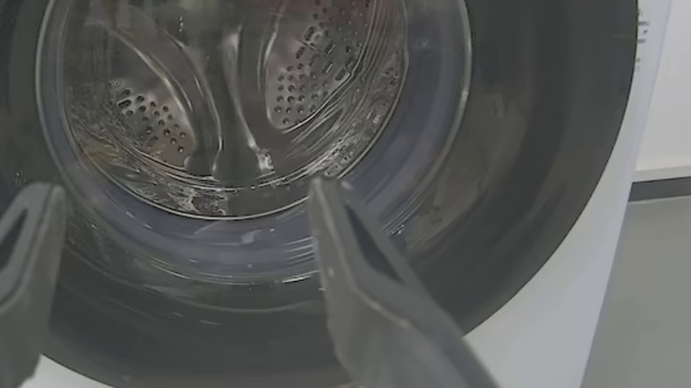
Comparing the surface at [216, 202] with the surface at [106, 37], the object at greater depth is the surface at [216, 202].
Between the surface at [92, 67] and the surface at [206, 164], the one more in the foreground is the surface at [92, 67].
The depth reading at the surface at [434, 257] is 50.8 cm.
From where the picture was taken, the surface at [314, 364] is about 50.9 cm away.
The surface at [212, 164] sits 50.3 cm from the camera.
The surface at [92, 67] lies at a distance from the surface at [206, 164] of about 12.4 cm.
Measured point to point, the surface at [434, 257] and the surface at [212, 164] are 18.7 cm apart.
